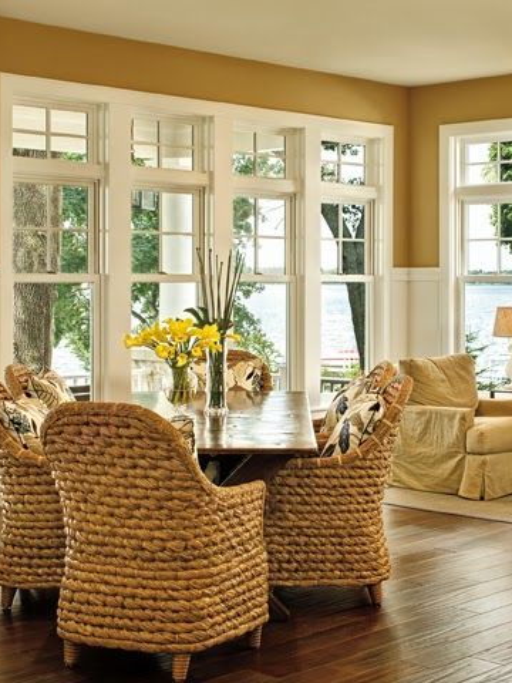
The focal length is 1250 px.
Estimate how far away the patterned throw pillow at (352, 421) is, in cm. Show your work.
Edges: (378, 394), (330, 457)
Real size: about 30.8 cm
Size in the image = sqrt((378 - 330)^2 + (457 - 394)^2) = 79 px
Depth = focal length * real size / size in the image = 1250 * 30.8 / 79 = 487.3 cm
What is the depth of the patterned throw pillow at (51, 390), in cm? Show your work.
Edges: (33, 372), (68, 402)
Real size: about 19.7 cm
Size in the image = sqrt((68 - 33)^2 + (402 - 372)^2) = 46 px
Depth = focal length * real size / size in the image = 1250 * 19.7 / 46 = 535.3 cm
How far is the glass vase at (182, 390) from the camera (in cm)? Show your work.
Edges: (181, 366), (180, 415)
Real size: about 21.0 cm
Size in the image = sqrt((181 - 180)^2 + (415 - 366)^2) = 49 px
Depth = focal length * real size / size in the image = 1250 * 21.0 / 49 = 535.7 cm
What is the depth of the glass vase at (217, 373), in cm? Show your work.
Edges: (218, 341), (218, 417)
Real size: about 33.1 cm
Size in the image = 417 - 341 = 76 px
Depth = focal length * real size / size in the image = 1250 * 33.1 / 76 = 544.4 cm
